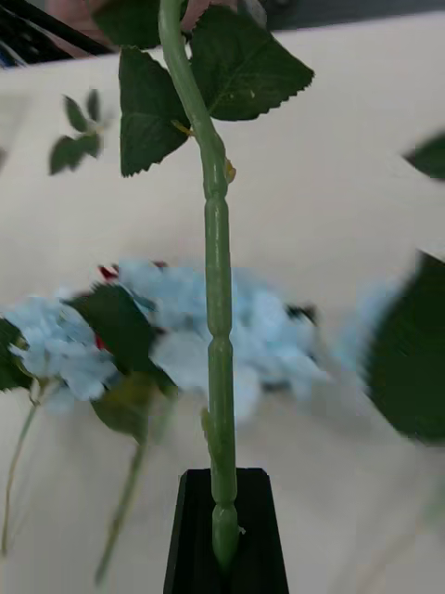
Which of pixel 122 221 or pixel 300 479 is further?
pixel 122 221

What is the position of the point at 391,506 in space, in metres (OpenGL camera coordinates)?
(0.116, -0.139, -0.241)

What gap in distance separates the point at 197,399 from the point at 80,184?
38.0 centimetres

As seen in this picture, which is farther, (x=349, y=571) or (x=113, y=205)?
(x=113, y=205)

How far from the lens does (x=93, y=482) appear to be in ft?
1.245

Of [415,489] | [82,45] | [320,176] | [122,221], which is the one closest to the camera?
[415,489]

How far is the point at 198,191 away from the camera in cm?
40.9

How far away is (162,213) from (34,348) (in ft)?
0.667

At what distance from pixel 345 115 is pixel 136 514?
0.422m

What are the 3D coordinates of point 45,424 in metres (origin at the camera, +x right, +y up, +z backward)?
(-0.210, -0.154, -0.442)

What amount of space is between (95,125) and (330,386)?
0.510m

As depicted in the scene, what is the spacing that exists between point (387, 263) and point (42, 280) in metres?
0.457

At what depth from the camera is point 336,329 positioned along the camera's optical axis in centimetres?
28.9

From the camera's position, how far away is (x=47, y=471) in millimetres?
420

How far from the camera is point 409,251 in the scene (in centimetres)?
27.6

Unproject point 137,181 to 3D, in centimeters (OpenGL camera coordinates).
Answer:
(-10.3, 15.0, -46.8)

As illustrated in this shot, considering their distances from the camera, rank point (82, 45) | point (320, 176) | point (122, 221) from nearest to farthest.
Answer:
point (320, 176)
point (122, 221)
point (82, 45)

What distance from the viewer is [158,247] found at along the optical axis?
1.374 ft

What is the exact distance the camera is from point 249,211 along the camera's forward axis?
365 mm

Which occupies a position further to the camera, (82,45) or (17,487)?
(82,45)

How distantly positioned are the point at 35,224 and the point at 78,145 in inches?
5.58

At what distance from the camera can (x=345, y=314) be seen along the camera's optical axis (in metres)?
0.289

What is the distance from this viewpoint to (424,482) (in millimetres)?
235
